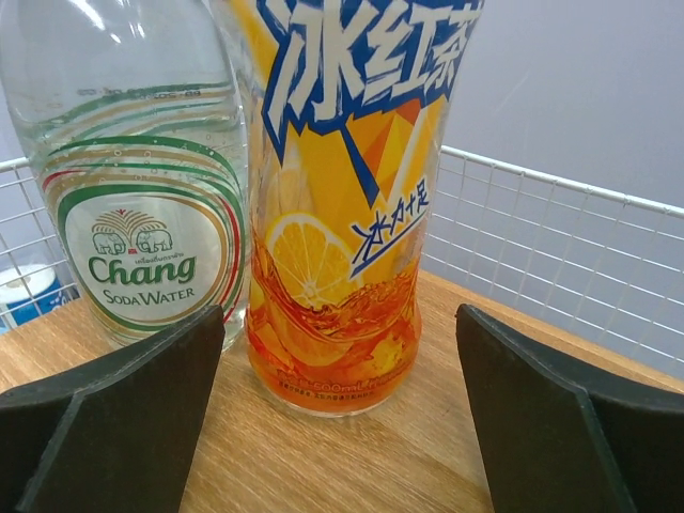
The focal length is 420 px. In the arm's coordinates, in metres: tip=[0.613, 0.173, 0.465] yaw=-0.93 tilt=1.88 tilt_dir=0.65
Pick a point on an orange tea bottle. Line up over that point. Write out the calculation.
Orange tea bottle: pixel (342, 215)
Where the gripper would land: (336, 376)
Gap right in the image ≈ 0.000 m
Gap up in the image ≈ -0.027 m (measured in the arm's xy plane; from this camera angle, the point appears above the landing spot)
Image right, in the arm's axes = (cos(yaw), sin(yaw)) = (cos(-0.93), sin(-0.93)) = (0.598, -0.802)
Image up, in the arm's axes = (-sin(yaw), cos(yaw)) = (0.802, 0.598)
Move = gap right · image right + gap up · image up = 0.000 · (0.598, -0.802) + (-0.027) · (0.802, 0.598) = (-0.022, -0.016) m
Goal = tip + move = (0.613, 0.173) + (-0.022, -0.016) = (0.591, 0.157) m
Length of the move = √((-0.022)² + (-0.016)²) = 0.027 m
Lined up already (within 0.02 m)? 0.027 ≥ 0.02, so no
